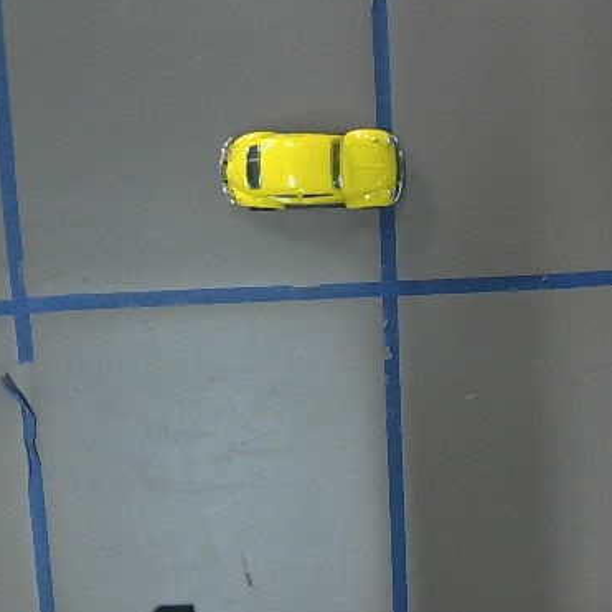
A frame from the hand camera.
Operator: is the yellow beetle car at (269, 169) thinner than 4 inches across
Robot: yes
